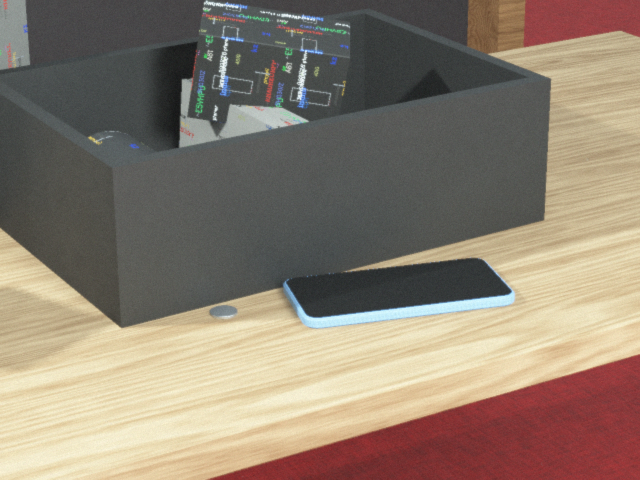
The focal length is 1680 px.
What distance separates the spot at pixel (153, 34) from the camera (cm)? No need to be exact. Just the number. -> 196
Distance from the phone near (396, 292) to the box near (268, 62) (cm)? No need to be exact. Just the number. -> 23
Tell me the distance between the spot at pixel (153, 34) and the coin near (223, 312). [cm] No need to be exact. Just the number. -> 83
